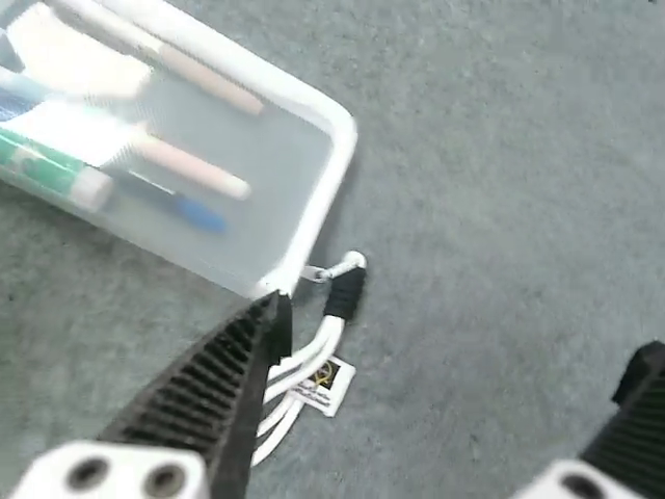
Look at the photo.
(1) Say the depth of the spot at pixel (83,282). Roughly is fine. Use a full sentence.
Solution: The camera sees the spot at pixel (83,282) at a depth of 23 centimeters.
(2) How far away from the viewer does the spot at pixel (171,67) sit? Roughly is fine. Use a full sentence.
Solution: Looking through the camera, the spot at pixel (171,67) is about 27 centimeters away.
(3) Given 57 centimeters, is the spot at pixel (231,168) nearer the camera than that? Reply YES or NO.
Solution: YES
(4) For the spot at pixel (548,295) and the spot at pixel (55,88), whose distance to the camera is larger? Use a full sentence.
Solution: Given the spot at pixel (548,295) and the spot at pixel (55,88), the farther one from the lens is the spot at pixel (548,295).
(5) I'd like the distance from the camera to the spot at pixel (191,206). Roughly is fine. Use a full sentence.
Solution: The depth of the spot at pixel (191,206) is 25 centimeters.
